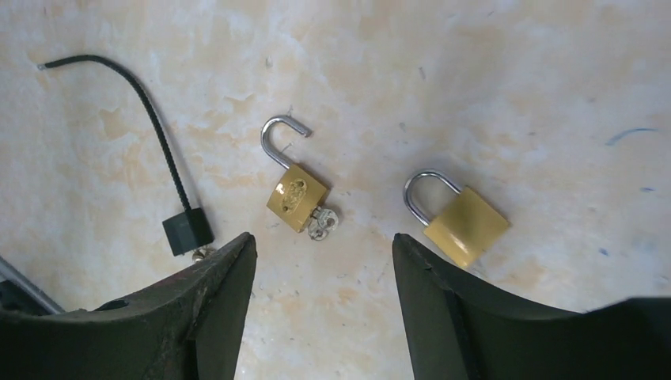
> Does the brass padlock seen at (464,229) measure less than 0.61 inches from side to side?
nope
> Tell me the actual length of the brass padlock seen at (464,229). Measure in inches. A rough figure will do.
It measures roughly 2 inches.
